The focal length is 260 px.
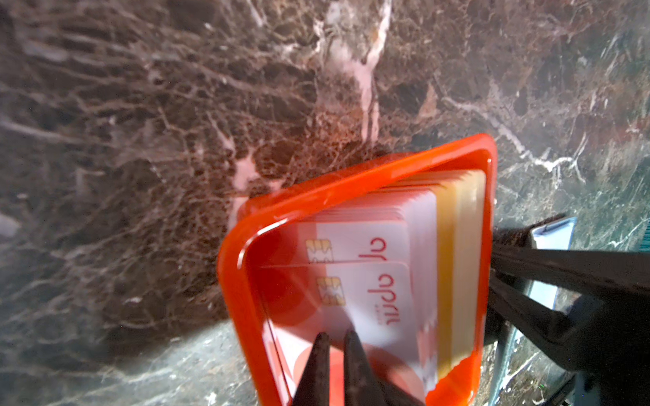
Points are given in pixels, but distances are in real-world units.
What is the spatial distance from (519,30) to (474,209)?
12.0 centimetres

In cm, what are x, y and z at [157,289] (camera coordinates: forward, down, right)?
(8.8, 2.6, -5.5)

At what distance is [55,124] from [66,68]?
0.01 metres

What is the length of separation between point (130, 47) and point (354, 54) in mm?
71

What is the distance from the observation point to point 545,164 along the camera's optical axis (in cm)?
19.7

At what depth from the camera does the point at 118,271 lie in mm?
81

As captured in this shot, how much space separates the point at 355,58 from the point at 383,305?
8.6 cm

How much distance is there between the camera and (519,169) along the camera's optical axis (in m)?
0.18

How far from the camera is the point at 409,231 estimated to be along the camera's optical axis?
7.9 cm

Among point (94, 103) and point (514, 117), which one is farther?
point (514, 117)

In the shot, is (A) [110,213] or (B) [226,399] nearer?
(A) [110,213]

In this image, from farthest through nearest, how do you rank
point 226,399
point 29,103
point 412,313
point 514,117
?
point 514,117 > point 226,399 > point 412,313 > point 29,103

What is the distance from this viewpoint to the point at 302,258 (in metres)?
0.09

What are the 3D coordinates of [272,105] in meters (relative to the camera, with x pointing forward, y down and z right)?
(0.090, -0.031, -0.018)

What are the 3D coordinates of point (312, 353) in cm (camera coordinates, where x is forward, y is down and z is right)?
(8.2, 4.4, -0.4)

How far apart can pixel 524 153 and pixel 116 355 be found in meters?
0.24

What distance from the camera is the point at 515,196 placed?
0.613 ft

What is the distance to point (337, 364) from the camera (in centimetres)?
9.8

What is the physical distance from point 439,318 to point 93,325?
4.63 inches

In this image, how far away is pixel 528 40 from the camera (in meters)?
0.15

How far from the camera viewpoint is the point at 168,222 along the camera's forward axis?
84 mm

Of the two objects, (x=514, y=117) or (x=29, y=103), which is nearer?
(x=29, y=103)

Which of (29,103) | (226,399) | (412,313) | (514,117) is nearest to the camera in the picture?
(29,103)
